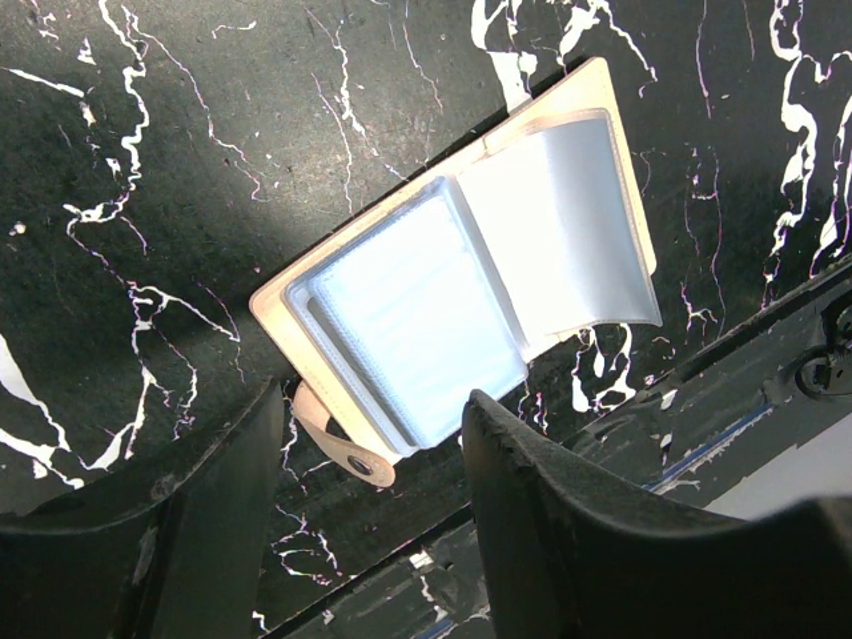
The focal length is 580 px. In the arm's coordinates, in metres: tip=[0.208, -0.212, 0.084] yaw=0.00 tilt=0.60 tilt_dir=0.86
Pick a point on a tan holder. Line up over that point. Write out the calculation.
Tan holder: pixel (357, 459)
Spot straight below the gripper: (299, 311)
Gap right in the picture ≈ 0.011 m
Gap up in the picture ≈ -0.050 m
Picture right, in the arm's axes = (cos(yaw), sin(yaw)) = (cos(0.00), sin(0.00)) = (1.000, 0.000)
Picture up, in the arm's axes = (-sin(yaw), cos(yaw)) = (0.000, 1.000)
Move = gap right × picture right + gap up × picture up = 0.011 × (1.000, 0.000) + (-0.050) × (0.000, 1.000) = (0.011, -0.050) m
New position = tip + move = (0.208, -0.212) + (0.011, -0.050) = (0.219, -0.262) m
Distance to move = √(0.011² + (-0.050)²) = 0.051 m
Lined up to begin with (within 0.02 m)? 0.051 ≥ 0.02, so no
